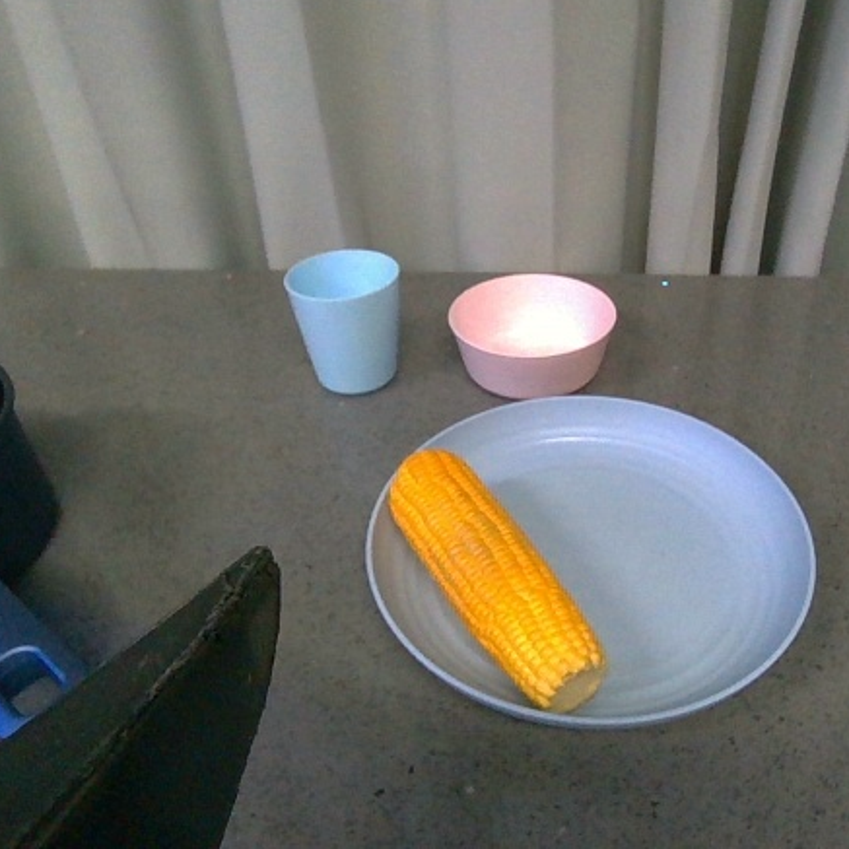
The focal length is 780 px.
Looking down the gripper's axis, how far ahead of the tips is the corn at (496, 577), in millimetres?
179

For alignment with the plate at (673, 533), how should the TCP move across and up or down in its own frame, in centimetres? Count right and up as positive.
(6.8, -21.2)

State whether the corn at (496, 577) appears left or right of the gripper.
left

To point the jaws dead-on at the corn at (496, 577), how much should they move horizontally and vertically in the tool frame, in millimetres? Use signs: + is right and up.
(-25, -173)

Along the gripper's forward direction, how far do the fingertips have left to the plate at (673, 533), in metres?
0.255

